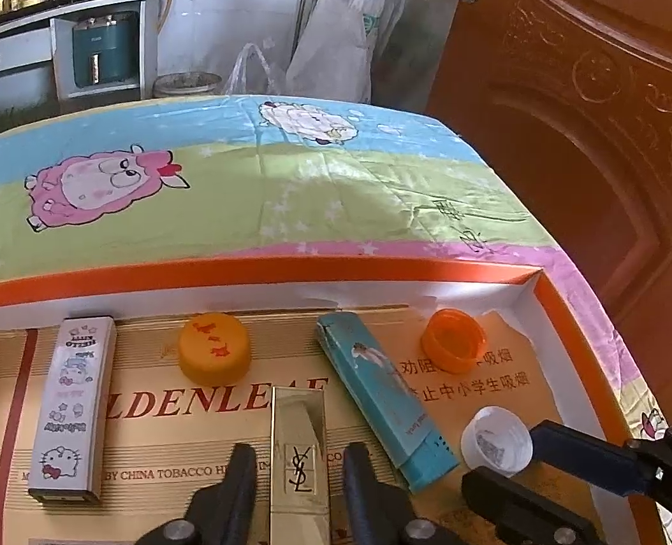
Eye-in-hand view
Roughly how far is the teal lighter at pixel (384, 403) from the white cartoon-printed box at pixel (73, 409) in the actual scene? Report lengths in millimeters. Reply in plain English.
Straight line: 113 millimeters.
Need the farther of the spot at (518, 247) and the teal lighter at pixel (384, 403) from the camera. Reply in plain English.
The spot at (518, 247) is further away.
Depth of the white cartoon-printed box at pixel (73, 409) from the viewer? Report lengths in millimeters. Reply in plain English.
The depth is 106 millimeters.
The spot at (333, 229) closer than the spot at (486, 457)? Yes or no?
no
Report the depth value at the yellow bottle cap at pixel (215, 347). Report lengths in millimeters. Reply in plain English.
It's 142 millimeters away.
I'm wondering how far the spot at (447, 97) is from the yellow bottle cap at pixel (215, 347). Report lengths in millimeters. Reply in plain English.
847 millimeters or so.
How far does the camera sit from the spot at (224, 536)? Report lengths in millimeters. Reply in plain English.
Depth: 67 millimeters.
